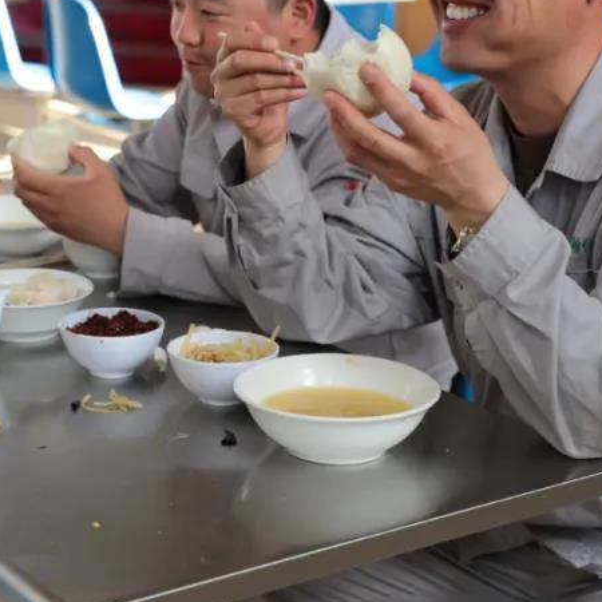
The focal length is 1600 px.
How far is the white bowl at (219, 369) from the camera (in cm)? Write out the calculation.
Edges: (165, 349), (280, 349)
Actual size: about 12.6 cm
Size in pixels = 280 - 165 = 115 px
Distance from the camera = focal length * actual size / size in pixels = 1600 * 12.6 / 115 = 175.3 cm
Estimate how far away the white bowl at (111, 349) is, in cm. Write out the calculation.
Edges: (60, 335), (163, 335)
Actual size: about 11.9 cm
Size in pixels = 163 - 60 = 103 px
Distance from the camera = focal length * actual size / size in pixels = 1600 * 11.9 / 103 = 184.9 cm
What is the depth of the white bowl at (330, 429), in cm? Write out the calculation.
Edges: (233, 391), (442, 391)
Actual size: about 21.2 cm
Size in pixels = 442 - 233 = 209 px
Distance from the camera = focal length * actual size / size in pixels = 1600 * 21.2 / 209 = 162.3 cm
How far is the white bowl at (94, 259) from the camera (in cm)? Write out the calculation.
Edges: (63, 252), (120, 268)
Actual size: about 8.5 cm
Size in pixels = sqrt((120 - 63)^2 + (268 - 252)^2) = 59 px
Distance from the camera = focal length * actual size / size in pixels = 1600 * 8.5 / 59 = 230.5 cm
